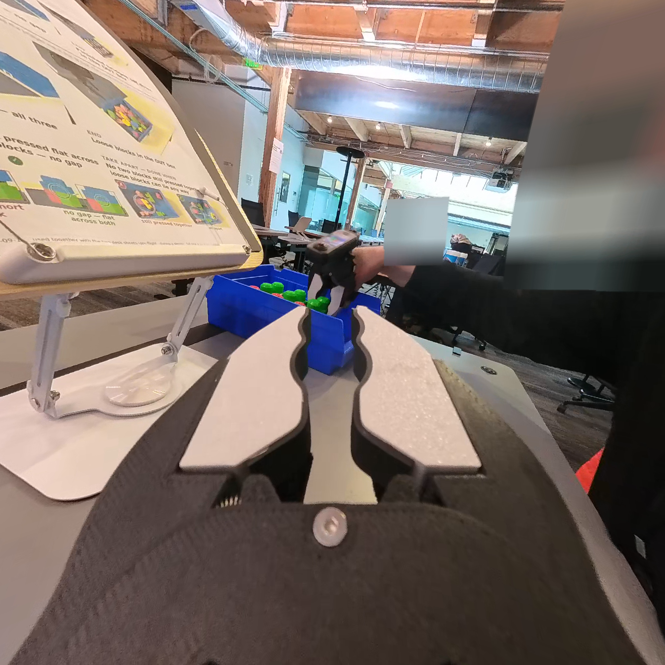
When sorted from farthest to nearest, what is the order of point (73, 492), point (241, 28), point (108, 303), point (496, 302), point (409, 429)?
point (241, 28) → point (108, 303) → point (496, 302) → point (73, 492) → point (409, 429)

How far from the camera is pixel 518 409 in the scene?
491mm

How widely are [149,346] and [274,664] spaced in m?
0.46

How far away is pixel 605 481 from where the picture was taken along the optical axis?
0.31 metres

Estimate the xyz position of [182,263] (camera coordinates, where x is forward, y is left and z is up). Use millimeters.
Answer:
(255, 138, 63)

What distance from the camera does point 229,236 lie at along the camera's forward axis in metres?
0.34

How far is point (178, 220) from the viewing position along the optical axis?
0.28 m

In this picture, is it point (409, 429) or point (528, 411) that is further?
point (528, 411)

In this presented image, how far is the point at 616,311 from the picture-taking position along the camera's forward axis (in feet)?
1.25

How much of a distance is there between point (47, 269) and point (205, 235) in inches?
6.35

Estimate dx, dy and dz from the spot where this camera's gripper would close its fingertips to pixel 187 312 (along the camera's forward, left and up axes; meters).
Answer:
(0.213, 0.184, 0.015)

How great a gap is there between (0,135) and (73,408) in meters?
0.23

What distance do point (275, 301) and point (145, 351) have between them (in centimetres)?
19.7

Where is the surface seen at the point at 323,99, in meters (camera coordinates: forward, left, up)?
(3.994, 0.131, 3.334)

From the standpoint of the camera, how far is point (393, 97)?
12.136 feet

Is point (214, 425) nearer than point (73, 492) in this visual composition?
Yes

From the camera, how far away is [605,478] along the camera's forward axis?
0.31 m

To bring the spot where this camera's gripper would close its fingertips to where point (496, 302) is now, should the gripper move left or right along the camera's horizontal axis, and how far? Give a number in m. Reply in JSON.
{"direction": "right", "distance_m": 0.284}

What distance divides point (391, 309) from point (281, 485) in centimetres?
187.7

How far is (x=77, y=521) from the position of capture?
0.20 metres

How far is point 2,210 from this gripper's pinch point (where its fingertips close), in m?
0.21

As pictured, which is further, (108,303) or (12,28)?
(108,303)

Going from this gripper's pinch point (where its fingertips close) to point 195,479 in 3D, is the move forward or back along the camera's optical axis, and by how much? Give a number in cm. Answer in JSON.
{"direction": "back", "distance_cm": 8.3}

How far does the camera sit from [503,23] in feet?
9.57

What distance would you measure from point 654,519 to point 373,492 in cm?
25.2

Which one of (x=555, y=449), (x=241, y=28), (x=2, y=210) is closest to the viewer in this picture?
(x=2, y=210)

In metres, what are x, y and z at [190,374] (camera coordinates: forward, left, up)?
(0.371, 0.189, -0.056)
